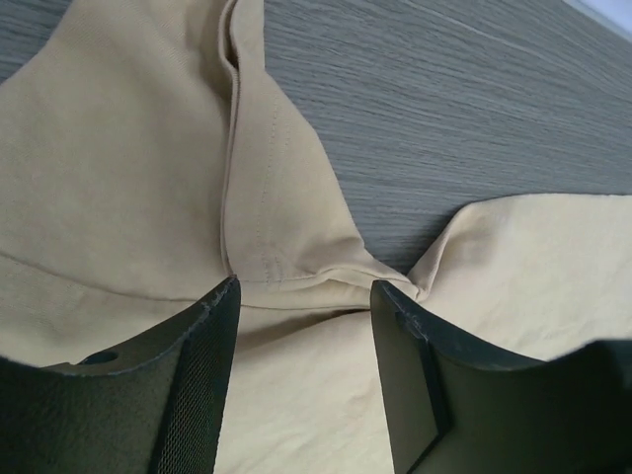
**what depth is the spot at (316,225) at
No need to be exact. Say it as you would aloud.**
nineteen centimetres

**Has the tan cloth @ (128,178) got more than 11 centimetres of space between it and the camera? (yes/no)**
yes

**quick q: the spot at (144,117) under 20 centimetres from the cam? (yes/no)**
yes

